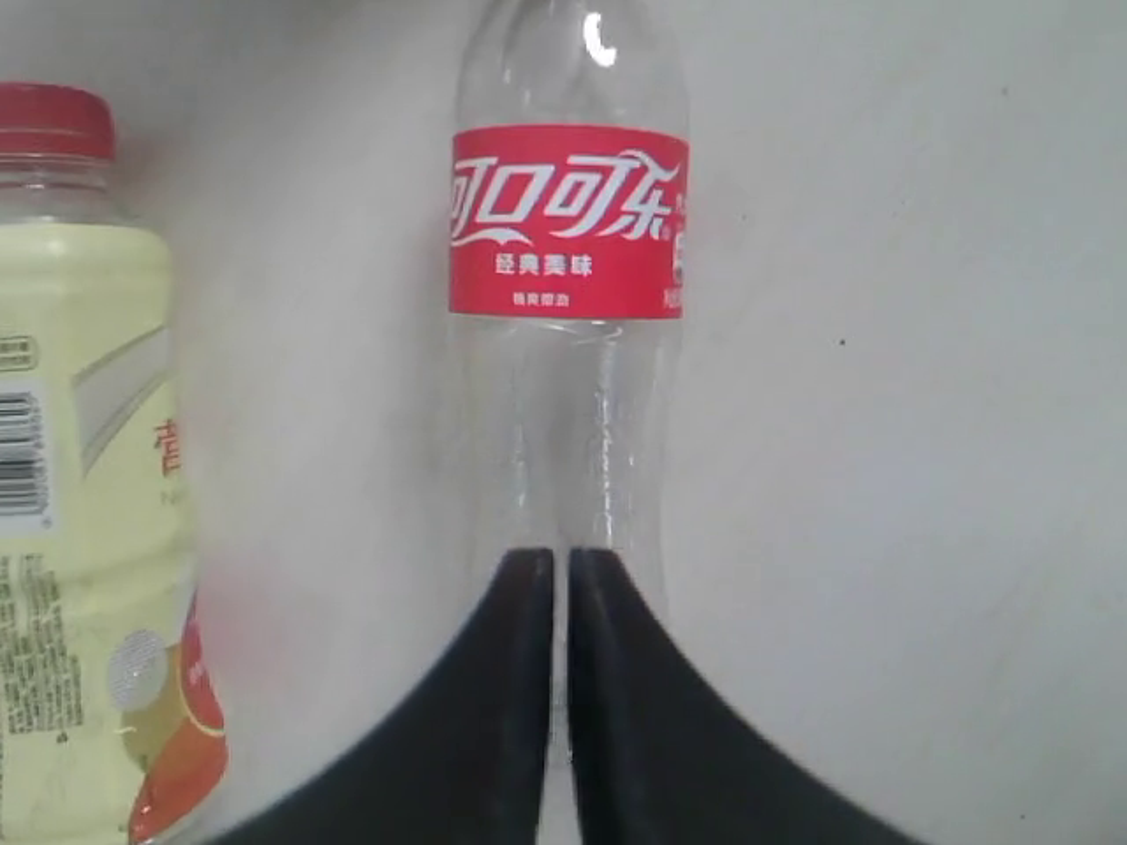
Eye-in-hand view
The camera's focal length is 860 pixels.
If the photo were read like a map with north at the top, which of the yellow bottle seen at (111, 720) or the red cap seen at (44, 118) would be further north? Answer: the red cap
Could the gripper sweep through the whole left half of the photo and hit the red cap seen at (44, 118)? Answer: yes
